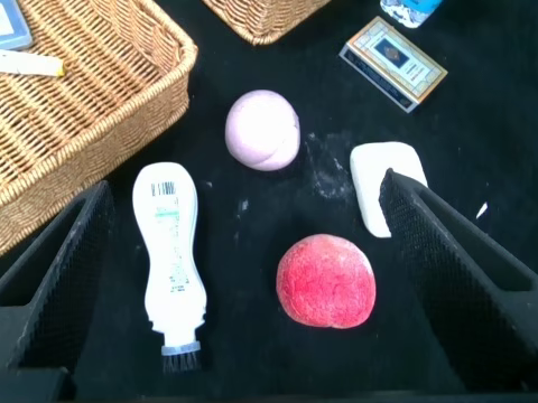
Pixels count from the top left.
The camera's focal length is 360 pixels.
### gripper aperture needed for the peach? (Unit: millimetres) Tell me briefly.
The peach has a width of 66mm.

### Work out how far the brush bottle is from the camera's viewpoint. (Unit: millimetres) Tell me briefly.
The brush bottle lies at roughly 252mm from the camera.

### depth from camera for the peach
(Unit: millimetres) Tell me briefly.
The camera is separated from the peach by 234mm.

